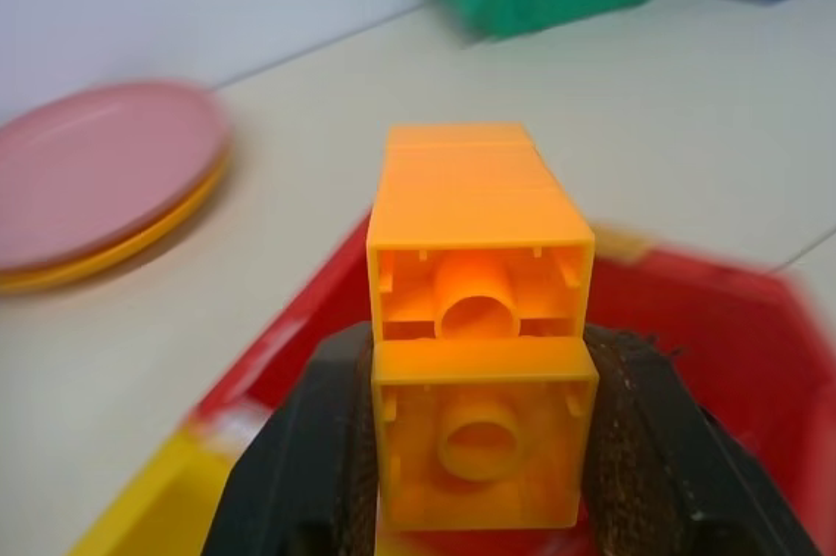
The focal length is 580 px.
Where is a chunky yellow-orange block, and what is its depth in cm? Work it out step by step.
Position in the image: (480, 247)
Opposite edges: (375, 330), (582, 323)
Span in pixels = sqrt((582 - 375)**2 + (330 - 323)**2) = 207 px
Real span ~ 3.0 cm
Depth = focal length * real span / span in pixels = 580 * 3.0 / 207 = 8.4 cm
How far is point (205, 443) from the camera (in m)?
0.164
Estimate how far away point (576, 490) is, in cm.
8.5
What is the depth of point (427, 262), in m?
0.086
